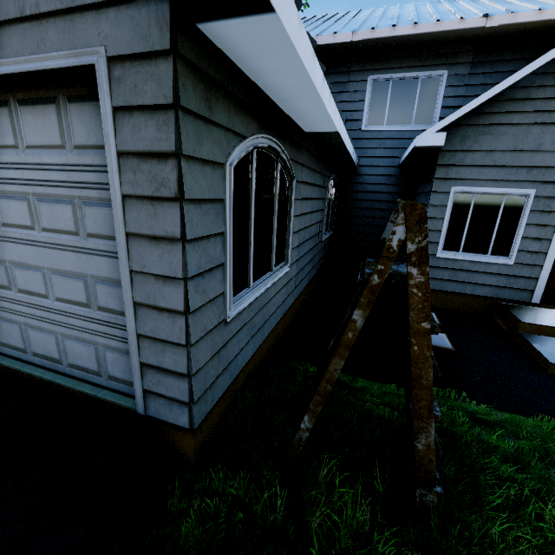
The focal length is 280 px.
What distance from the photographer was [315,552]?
1.78 meters

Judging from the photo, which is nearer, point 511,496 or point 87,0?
point 87,0

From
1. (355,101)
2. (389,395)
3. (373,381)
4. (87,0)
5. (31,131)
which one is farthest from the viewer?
(355,101)

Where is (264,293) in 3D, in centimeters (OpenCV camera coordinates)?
(-15, 19, 337)

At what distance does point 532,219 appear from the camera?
16.9 feet

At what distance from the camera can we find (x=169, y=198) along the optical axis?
1.70m

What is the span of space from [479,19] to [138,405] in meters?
9.98

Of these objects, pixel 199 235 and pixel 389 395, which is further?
pixel 389 395

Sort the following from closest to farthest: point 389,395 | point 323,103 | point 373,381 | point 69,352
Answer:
point 69,352
point 323,103
point 389,395
point 373,381

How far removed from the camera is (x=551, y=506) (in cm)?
204

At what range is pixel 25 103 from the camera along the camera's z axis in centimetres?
201

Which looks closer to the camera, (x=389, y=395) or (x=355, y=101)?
(x=389, y=395)

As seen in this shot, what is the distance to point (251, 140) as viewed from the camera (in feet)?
8.05

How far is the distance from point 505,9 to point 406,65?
7.27 feet

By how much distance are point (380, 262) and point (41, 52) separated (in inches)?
96.6

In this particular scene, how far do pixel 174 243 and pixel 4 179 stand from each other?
178 cm

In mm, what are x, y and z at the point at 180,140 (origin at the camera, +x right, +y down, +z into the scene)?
(-554, -787, 1590)

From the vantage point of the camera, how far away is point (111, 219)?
204 centimetres

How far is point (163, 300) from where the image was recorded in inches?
75.4

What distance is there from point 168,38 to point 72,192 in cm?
133

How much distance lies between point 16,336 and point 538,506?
4.88m

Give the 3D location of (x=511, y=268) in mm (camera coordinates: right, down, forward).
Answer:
(4589, -179, 5449)

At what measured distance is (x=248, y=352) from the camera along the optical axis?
122 inches
